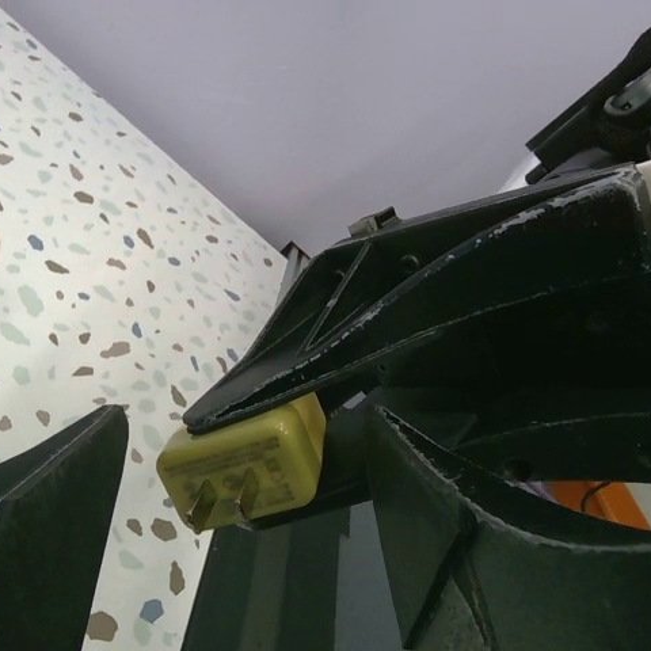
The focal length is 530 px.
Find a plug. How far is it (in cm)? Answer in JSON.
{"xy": [243, 467], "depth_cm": 14.0}
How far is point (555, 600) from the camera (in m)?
0.053
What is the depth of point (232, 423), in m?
0.143
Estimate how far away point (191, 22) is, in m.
0.613
